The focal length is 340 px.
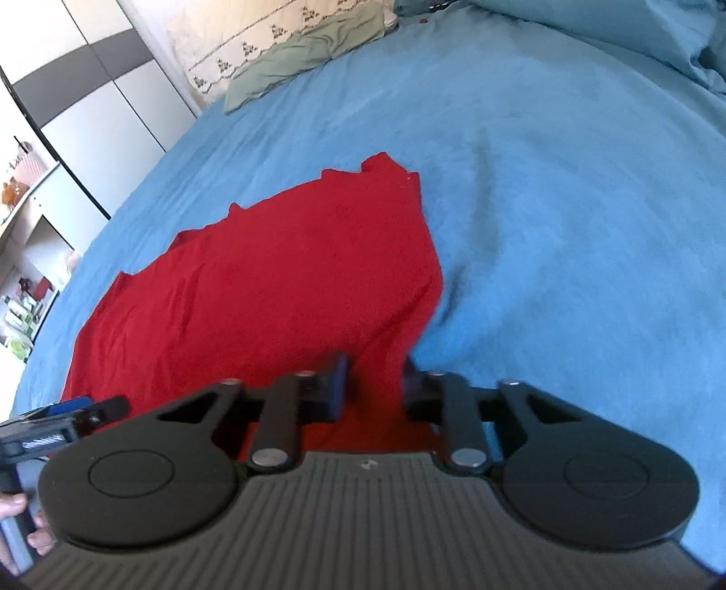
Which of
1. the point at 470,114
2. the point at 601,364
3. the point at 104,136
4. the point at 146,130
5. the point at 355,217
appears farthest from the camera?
the point at 146,130

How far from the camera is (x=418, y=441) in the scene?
0.108 m

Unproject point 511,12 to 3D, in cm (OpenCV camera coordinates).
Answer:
(28.5, -54.0, 45.6)

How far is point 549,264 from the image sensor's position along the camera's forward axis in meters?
0.143

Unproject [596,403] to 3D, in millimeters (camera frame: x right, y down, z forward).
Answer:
(81, 42, 94)

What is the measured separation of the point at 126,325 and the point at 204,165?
0.425 meters

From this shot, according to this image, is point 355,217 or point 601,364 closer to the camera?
point 601,364

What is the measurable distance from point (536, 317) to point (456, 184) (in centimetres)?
11.5

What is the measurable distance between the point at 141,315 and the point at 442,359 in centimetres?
28.5

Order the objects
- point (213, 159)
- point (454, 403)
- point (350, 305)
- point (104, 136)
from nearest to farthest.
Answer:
point (454, 403) → point (350, 305) → point (213, 159) → point (104, 136)

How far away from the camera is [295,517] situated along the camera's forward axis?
4.3cm

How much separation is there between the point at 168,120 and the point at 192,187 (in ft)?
4.000

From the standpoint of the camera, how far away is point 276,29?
1.101 metres

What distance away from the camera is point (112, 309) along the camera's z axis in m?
0.324

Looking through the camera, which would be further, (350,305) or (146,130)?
(146,130)

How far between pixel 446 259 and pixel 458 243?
14 millimetres

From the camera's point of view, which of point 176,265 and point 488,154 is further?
point 176,265

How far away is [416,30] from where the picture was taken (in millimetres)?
686

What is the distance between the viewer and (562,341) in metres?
0.117

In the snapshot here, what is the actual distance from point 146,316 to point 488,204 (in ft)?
0.988

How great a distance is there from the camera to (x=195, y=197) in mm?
469

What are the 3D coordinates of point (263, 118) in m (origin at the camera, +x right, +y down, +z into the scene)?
(-0.219, -0.353, 0.629)

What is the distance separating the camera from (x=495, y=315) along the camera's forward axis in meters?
0.141
